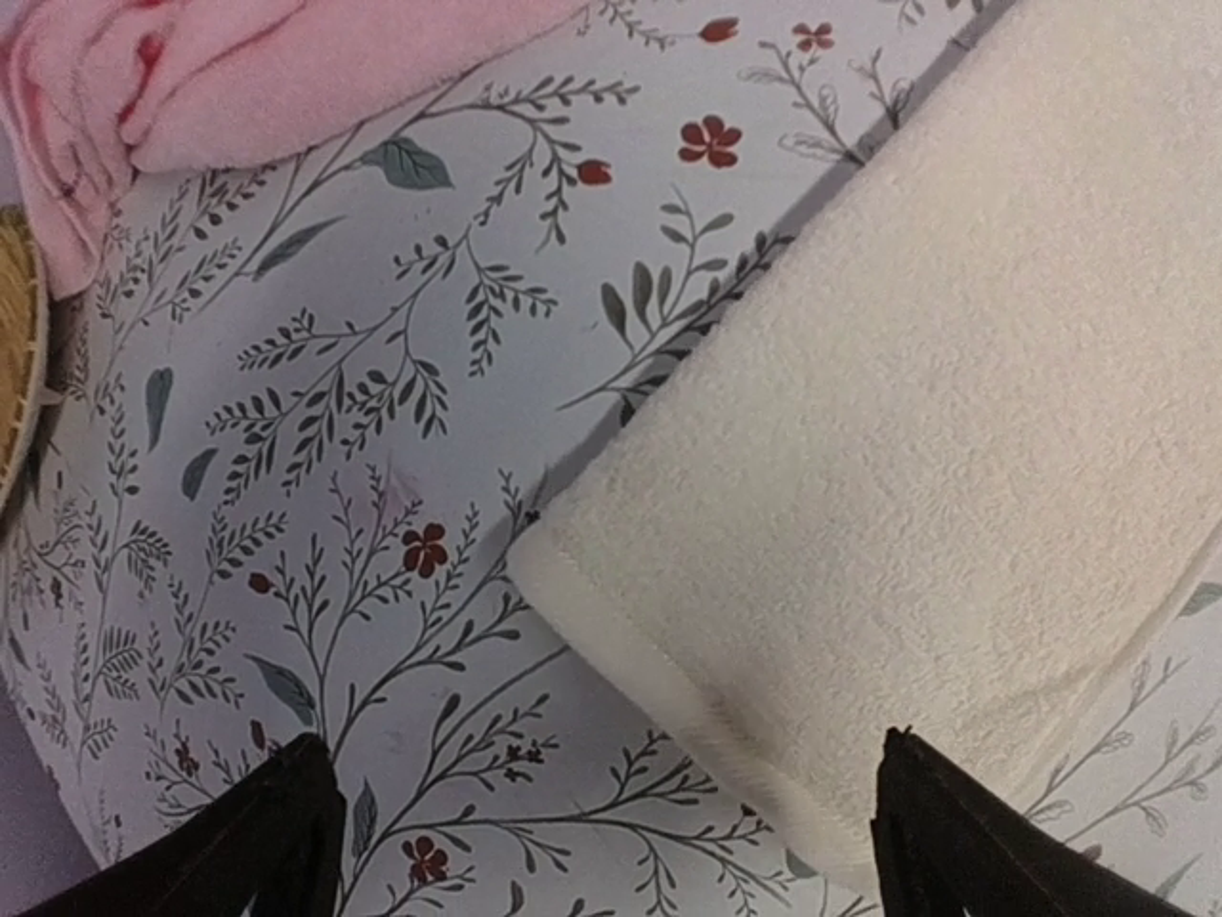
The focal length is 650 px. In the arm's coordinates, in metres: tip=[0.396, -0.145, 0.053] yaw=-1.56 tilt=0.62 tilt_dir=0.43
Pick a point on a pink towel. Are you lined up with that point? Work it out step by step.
Pink towel: pixel (117, 86)
Spot straight below the gripper: (668, 700)
Error right in the image ~ -0.193 m
Error up in the image ~ 0.196 m
Image right, in the arm's axes = (cos(yaw), sin(yaw)) = (cos(-1.56), sin(-1.56)) = (0.011, -1.000)
Image up, in the arm's axes = (-sin(yaw), cos(yaw)) = (1.000, 0.011)
Move = error right * image right + error up * image up = -0.193 * (0.011, -1.000) + 0.196 * (1.000, 0.011) = (0.194, 0.195) m
New position = tip + move = (0.396, -0.145) + (0.194, 0.195) = (0.590, 0.050) m
Distance to move = sqrt(0.194**2 + 0.195**2) = 0.275 m
Lined up (within 0.02 m)? 0.275 >= 0.02, so no
